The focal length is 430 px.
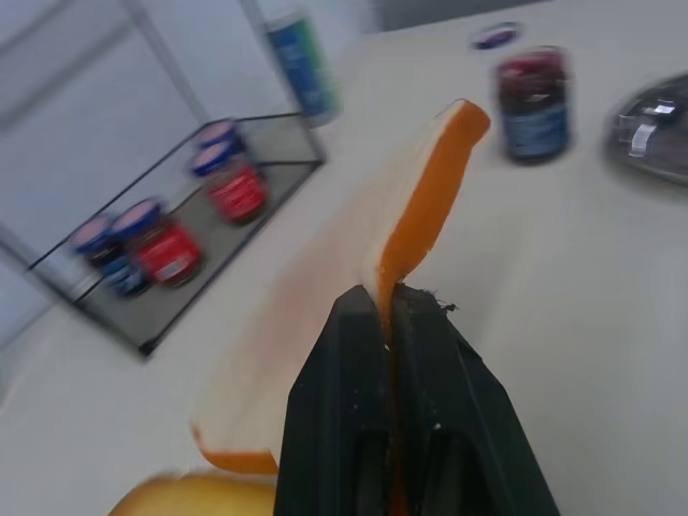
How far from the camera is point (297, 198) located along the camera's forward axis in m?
0.464

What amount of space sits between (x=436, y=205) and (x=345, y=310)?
3.5 centimetres

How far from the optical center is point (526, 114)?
0.328 metres

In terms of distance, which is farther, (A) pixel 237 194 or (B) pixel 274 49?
(B) pixel 274 49

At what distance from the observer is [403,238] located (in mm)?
93

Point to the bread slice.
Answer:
(355, 269)

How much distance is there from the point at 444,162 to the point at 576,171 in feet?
0.960

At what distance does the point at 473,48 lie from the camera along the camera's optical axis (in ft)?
1.953

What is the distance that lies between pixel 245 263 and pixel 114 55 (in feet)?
1.078

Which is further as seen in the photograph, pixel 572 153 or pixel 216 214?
pixel 216 214

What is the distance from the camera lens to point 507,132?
35.1 cm

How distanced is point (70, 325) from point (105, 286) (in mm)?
52

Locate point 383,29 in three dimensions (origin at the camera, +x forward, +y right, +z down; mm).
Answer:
(892, 87, -493)

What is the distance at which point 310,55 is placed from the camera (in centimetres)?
53.5

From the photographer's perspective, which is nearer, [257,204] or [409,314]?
[409,314]

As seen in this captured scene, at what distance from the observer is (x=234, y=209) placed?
1.483 ft

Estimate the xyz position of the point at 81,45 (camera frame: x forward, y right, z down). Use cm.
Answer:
(48.8, -30.0, -25.2)

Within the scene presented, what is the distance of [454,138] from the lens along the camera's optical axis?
10.0 centimetres
